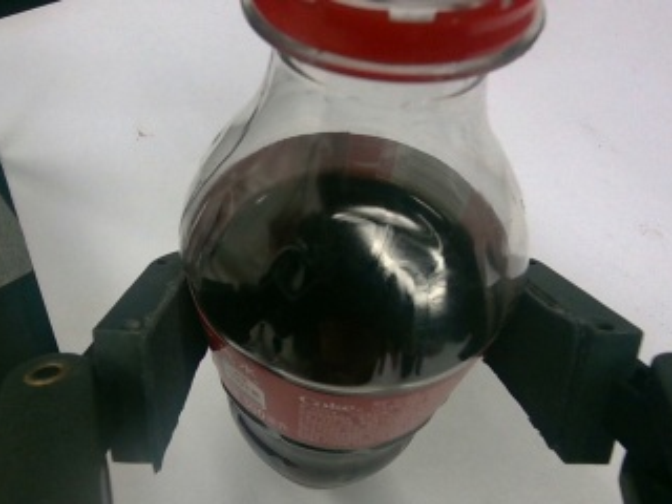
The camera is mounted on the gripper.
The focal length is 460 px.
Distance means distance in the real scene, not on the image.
* **range pixel (649,301) to pixel (486,374):** 0.087 meters
* **pixel (486,374) depth estimate:** 0.193 meters
* **foreground pick, pixel (59,431) vs pixel (649,301):** pixel (59,431)
* **greater camera distance (pixel (32,475), pixel (614,43)):** pixel (614,43)
* **pixel (670,97) depth value:** 0.296 meters
* **viewer distance to pixel (626,64):** 0.315 meters
* **real distance pixel (614,43) to pixel (670,97):** 0.061 meters
